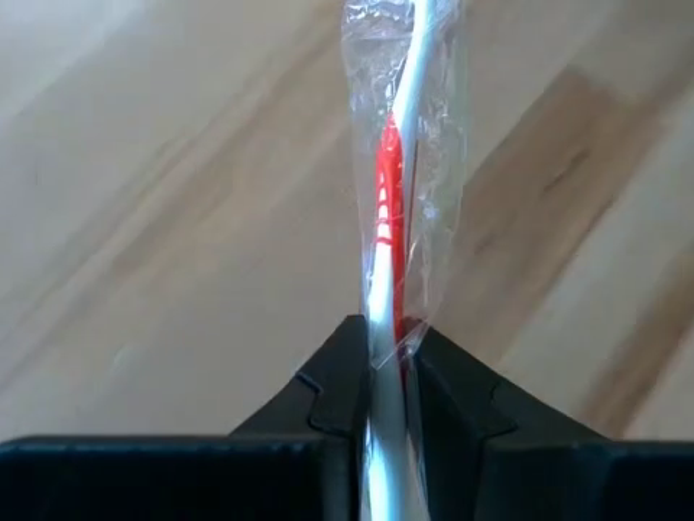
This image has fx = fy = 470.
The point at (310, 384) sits 7.2cm from the camera.
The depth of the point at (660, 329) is 15.5cm.
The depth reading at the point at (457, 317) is 15.1cm.
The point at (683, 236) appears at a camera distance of 16.3cm.
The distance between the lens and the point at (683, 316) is 15.7cm.
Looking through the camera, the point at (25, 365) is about 13.8cm away.
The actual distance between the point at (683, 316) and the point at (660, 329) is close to 1.0cm.
